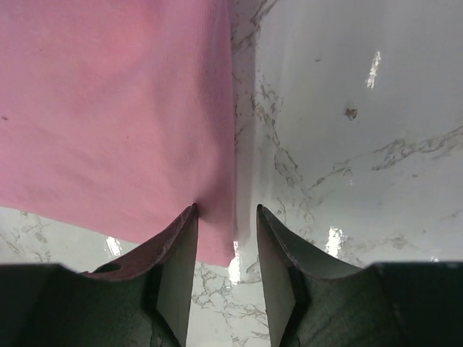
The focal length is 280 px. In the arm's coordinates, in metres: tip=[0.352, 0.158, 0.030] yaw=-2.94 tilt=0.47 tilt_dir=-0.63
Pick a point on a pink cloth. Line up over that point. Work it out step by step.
Pink cloth: pixel (116, 103)
Spot straight below the gripper: (233, 200)
Offset right in the picture ≈ -0.063 m
Offset up in the picture ≈ 0.052 m
Picture right, in the arm's axes = (cos(yaw), sin(yaw)) = (cos(-2.94), sin(-2.94)) = (-0.980, -0.200)
Picture up, in the arm's axes = (-sin(yaw), cos(yaw)) = (0.200, -0.980)
Move = offset right × picture right + offset up × picture up = -0.063 × (-0.980, -0.200) + 0.052 × (0.200, -0.980) = (0.072, -0.038) m
New position = tip + move = (0.352, 0.158) + (0.072, -0.038) = (0.424, 0.120) m
Distance to move = √(0.072² + (-0.038)²) = 0.081 m
Lined up before the move (within 0.02 m)? 0.081 ≥ 0.02, so no
